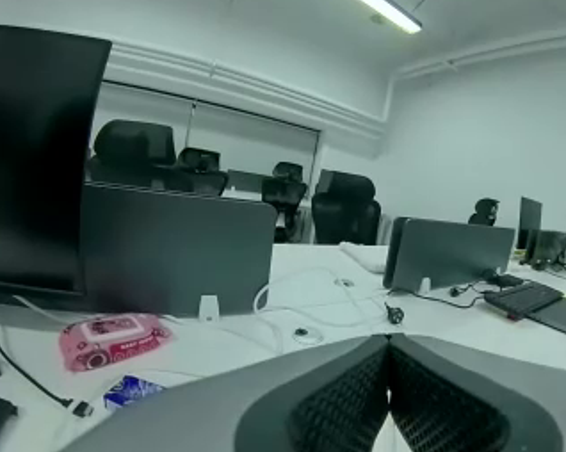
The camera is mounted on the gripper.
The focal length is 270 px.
Pixel [315, 139] appears at a camera distance of 13.1 ft.
Pixel [538, 271] appears at a camera distance of 3.5 ft.
Pixel [508, 56] appears at a camera distance of 6.3 ft.
Pixel [363, 234] appears at a camera distance of 5.7 ft.
Pixel [152, 82] appears at a camera distance of 10.0 ft.
Pixel [449, 84] appears at a camera distance of 8.8 ft.
